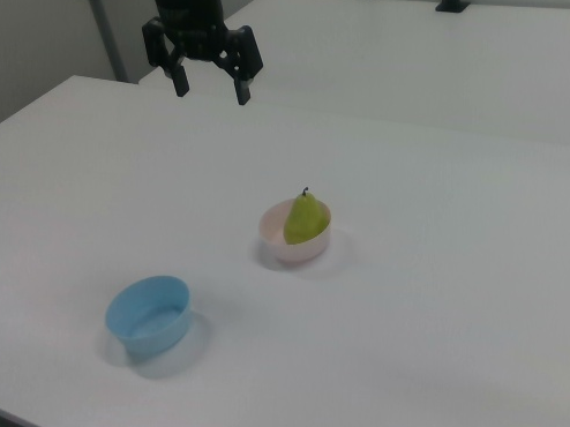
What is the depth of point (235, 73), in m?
0.866
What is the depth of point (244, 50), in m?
0.839
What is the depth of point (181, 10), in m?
0.806
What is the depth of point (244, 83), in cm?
87.9
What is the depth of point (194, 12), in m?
0.810
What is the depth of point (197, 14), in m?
0.813
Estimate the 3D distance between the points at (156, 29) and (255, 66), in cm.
13.5
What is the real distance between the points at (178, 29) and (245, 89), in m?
0.113
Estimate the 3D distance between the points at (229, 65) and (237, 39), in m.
0.042
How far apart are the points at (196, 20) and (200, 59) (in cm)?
7.0
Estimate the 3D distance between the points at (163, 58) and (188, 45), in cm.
6.0
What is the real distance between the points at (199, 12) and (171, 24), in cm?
3.8
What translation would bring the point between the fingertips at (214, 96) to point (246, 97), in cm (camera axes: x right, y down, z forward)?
4.7, 0.4, -2.9
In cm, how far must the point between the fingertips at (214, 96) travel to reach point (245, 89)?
6.0
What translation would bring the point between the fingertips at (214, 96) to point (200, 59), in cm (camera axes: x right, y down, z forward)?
-0.8, -4.2, -4.6
